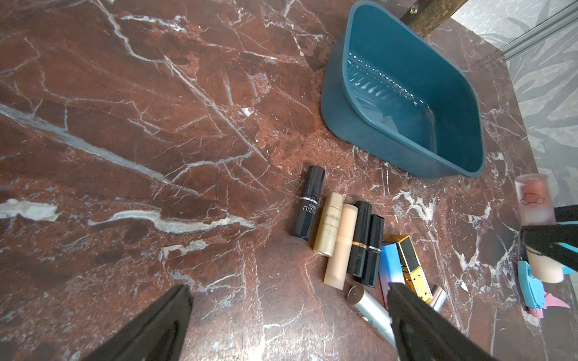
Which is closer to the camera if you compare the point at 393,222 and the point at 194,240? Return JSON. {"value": "point at 194,240"}
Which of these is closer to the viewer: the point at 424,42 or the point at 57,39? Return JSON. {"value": "point at 57,39"}
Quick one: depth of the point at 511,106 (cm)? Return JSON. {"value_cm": 53.3}
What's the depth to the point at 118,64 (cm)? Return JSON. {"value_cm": 18.2}
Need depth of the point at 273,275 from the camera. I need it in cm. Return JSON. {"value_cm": 19.7}
